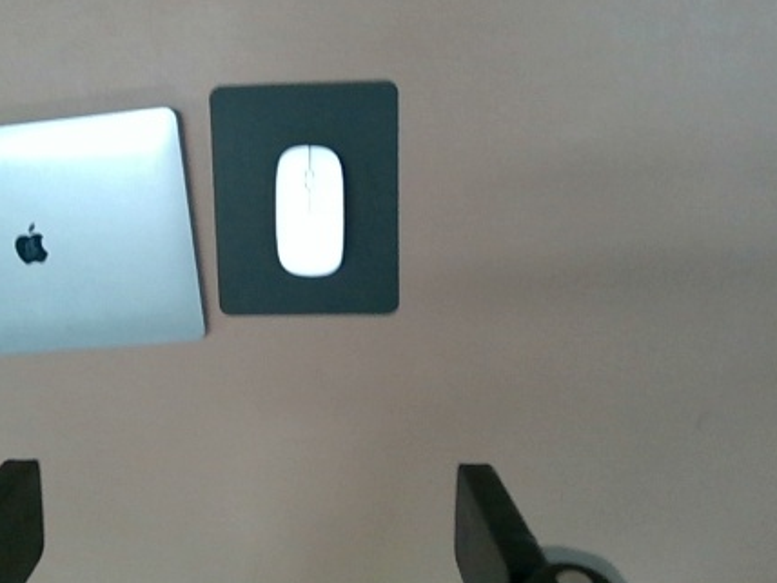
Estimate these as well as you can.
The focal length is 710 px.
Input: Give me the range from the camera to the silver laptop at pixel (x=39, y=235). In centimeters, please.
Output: The camera is 63.9 centimeters from the silver laptop at pixel (x=39, y=235).
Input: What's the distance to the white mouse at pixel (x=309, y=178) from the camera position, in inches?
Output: Around 23.6 inches.
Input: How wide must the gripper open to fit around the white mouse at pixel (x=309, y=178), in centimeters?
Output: Best guess: 5.8 centimeters.
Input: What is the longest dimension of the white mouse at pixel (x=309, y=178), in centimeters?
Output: around 11.4 centimeters
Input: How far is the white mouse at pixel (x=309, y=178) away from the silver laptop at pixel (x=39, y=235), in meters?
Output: Approximately 0.253 meters.
